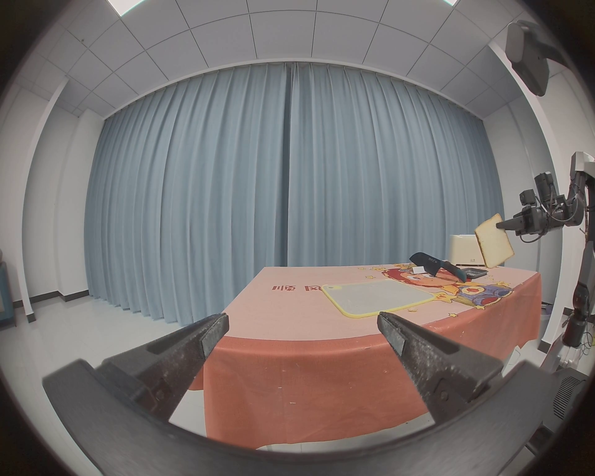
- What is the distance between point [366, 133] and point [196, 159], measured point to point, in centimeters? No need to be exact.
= 159
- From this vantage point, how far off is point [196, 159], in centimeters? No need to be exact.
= 124
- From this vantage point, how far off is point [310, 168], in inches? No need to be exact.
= 50
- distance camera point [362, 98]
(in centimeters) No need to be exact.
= 127
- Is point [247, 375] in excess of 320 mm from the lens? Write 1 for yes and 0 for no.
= 0
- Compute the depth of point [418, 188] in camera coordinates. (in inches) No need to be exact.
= 50
